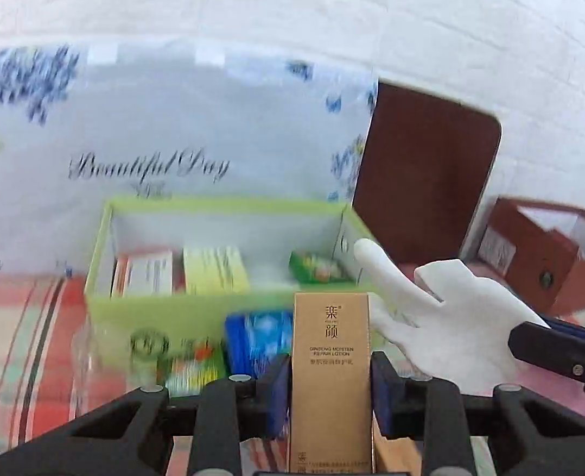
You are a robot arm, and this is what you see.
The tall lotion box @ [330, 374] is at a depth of 130 mm.
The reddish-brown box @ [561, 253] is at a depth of 455 mm.
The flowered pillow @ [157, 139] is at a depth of 384 mm.
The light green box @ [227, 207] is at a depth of 439 mm.
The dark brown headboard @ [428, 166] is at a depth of 493 mm.
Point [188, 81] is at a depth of 364 mm.
